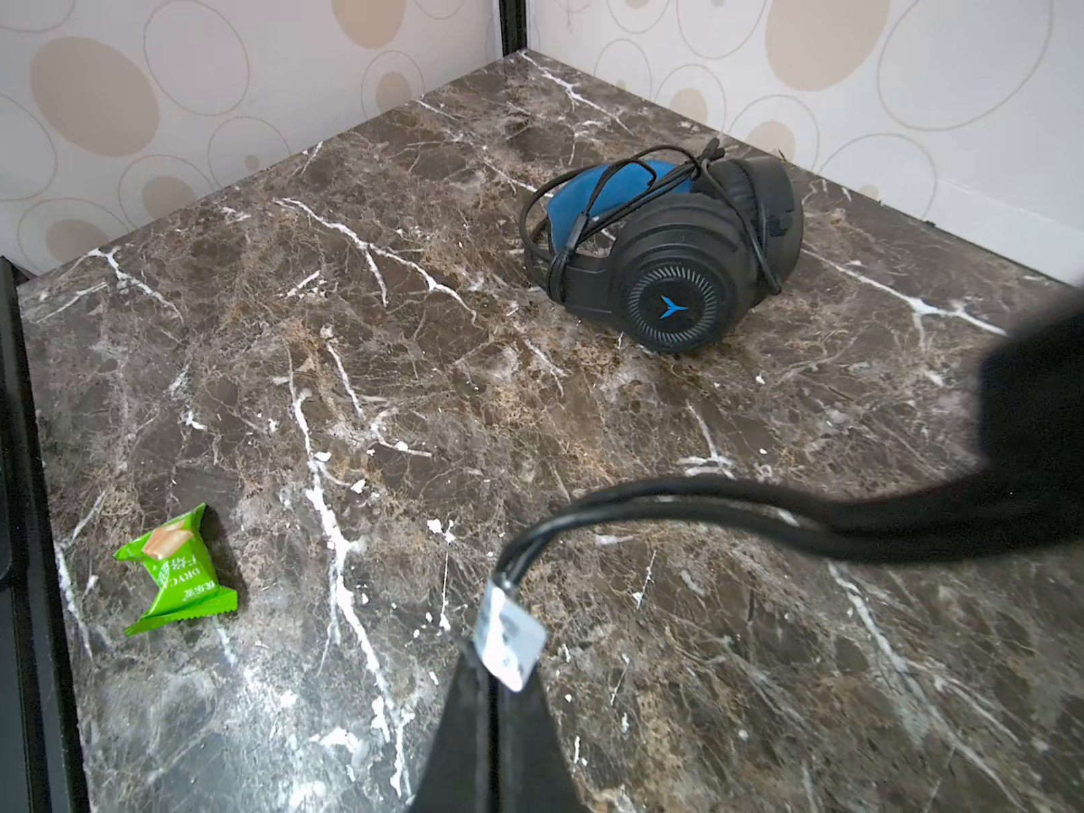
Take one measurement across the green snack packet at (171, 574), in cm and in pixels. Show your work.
True size ≈ 5.7 cm
Opposite edges: (160, 526), (182, 619)
Apparent size = √((182 − 160)² + (619 − 526)²) = 96 px
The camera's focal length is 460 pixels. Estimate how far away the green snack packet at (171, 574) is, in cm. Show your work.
Depth = focal length × true size ÷ apparent size = 460 × 5.7 ÷ 96 = 27.3 cm
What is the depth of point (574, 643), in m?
0.25
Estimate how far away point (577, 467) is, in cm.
30.9
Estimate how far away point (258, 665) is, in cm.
26.2
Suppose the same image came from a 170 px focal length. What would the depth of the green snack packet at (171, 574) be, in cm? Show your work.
Depth = focal length × true size ÷ apparent size = 170 × 5.7 ÷ 96 = 10.1 cm
